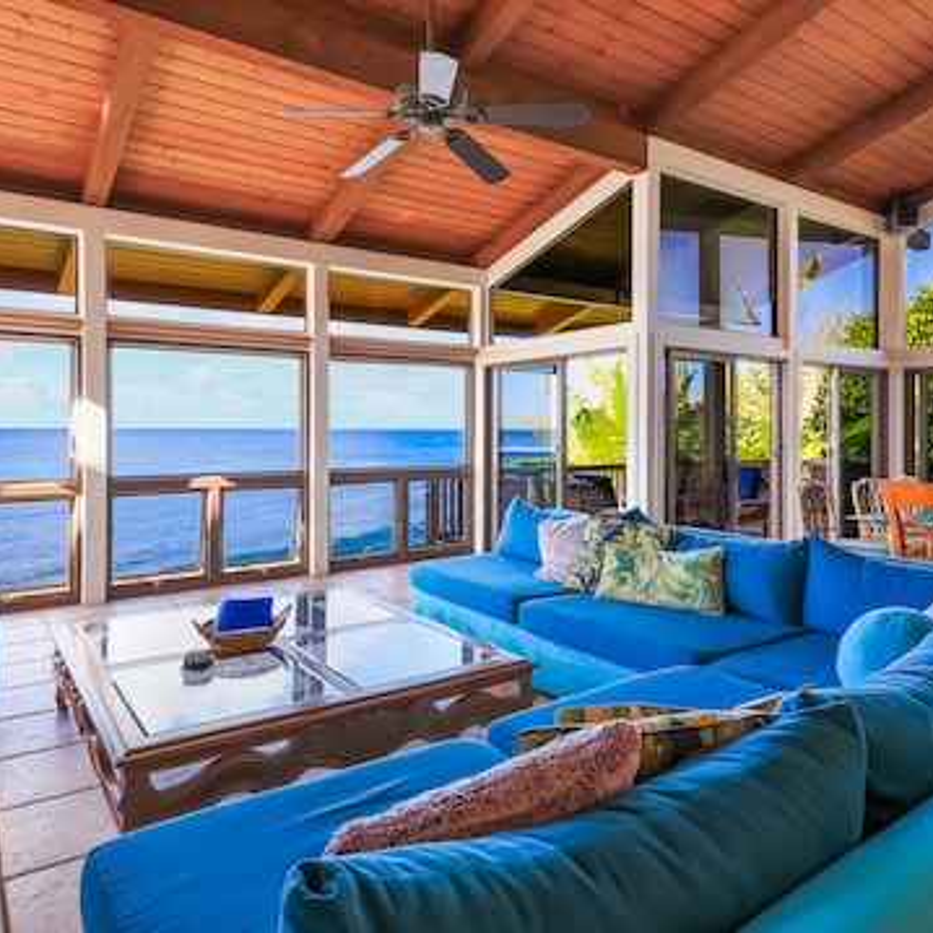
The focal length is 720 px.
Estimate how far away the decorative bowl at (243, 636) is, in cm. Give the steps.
Edge pixels: (193, 625), (291, 608)
Actual span ~ 38.7 cm
Span in the image = sqrt((291 - 193)**2 + (625 - 608)**2) = 99 px
Depth = focal length * actual span / span in the image = 720 * 38.7 / 99 = 281.5 cm
